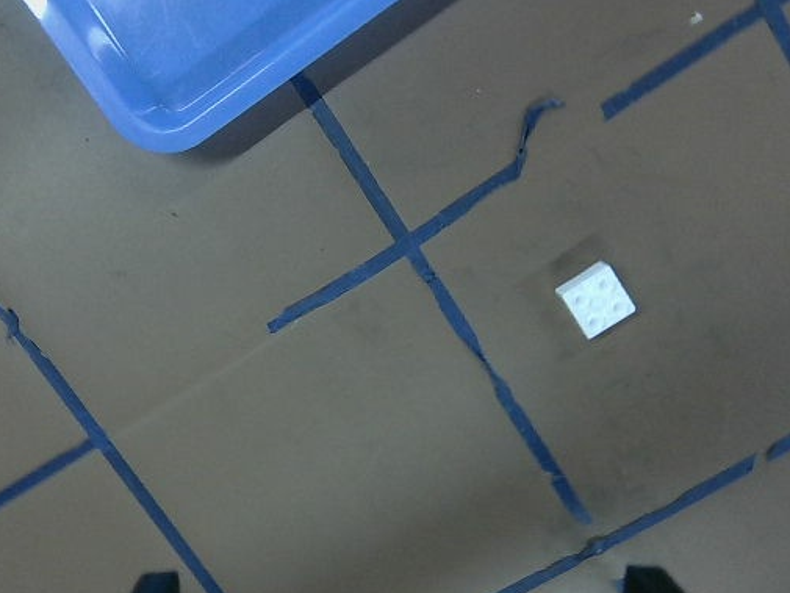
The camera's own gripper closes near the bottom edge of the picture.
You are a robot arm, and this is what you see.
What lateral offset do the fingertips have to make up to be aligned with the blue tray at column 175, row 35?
112 millimetres to the left
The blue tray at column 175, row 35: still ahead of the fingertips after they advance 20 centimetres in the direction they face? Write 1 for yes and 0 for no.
1
